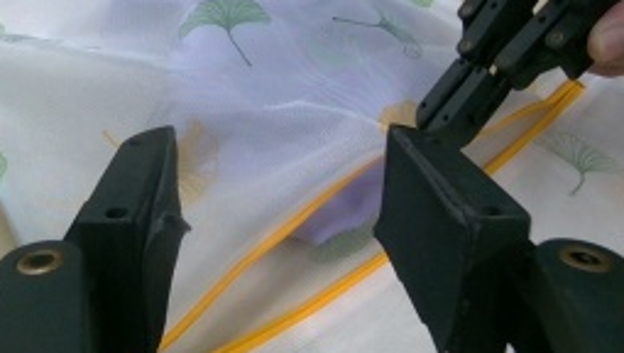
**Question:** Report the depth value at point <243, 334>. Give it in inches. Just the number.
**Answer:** 9.6

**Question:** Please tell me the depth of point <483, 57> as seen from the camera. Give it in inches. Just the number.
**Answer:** 10.8

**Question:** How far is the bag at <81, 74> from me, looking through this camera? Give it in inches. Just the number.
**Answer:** 10.6

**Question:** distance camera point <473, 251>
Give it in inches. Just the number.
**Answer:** 2.9

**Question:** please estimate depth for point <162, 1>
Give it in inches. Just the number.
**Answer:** 12.3

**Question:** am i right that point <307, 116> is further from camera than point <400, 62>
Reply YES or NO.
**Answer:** NO

